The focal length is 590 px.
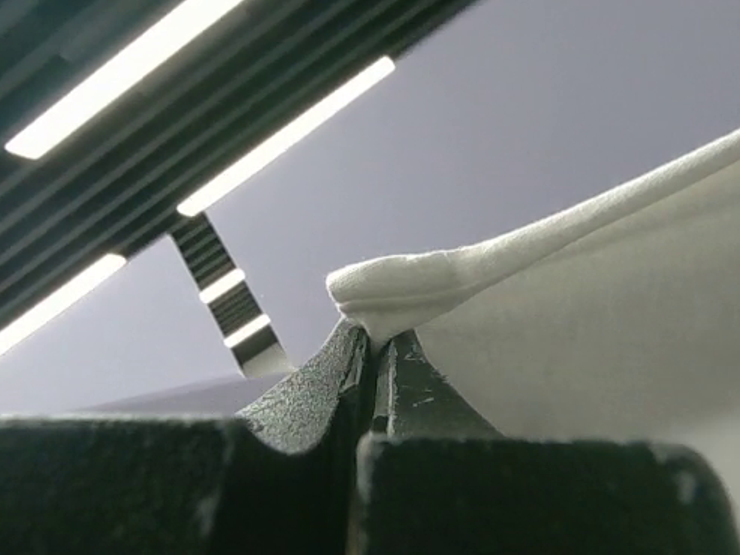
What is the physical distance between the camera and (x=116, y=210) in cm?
327.4

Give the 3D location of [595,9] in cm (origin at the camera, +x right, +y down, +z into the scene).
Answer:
(29.2, -34.7, 72.7)

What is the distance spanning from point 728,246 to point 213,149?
10.908ft

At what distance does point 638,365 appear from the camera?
17.6cm

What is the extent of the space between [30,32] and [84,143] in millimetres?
612

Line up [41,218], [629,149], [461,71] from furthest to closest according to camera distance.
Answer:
[41,218] → [461,71] → [629,149]

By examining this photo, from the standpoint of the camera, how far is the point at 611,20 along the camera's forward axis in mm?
720

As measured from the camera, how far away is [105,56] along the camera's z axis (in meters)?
2.586

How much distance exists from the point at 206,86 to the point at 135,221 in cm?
87.1

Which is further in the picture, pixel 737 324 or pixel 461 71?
pixel 461 71

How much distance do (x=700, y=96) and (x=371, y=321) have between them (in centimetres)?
72.6

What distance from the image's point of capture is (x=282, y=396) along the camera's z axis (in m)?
0.089

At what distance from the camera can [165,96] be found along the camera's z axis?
2.908 m

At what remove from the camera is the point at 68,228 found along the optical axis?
324.4cm

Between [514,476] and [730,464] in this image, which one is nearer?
[514,476]

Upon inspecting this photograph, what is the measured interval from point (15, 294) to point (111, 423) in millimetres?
3833

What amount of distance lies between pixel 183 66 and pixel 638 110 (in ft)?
8.542

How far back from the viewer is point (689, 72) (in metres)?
0.688

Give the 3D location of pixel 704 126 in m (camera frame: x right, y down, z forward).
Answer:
(0.409, -0.184, 0.682)

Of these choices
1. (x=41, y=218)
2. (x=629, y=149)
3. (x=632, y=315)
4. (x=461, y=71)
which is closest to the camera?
(x=632, y=315)

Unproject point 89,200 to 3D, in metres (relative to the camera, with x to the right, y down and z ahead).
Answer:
(-1.482, -0.411, 3.169)

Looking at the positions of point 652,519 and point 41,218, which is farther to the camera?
point 41,218

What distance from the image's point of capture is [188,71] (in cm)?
287.0
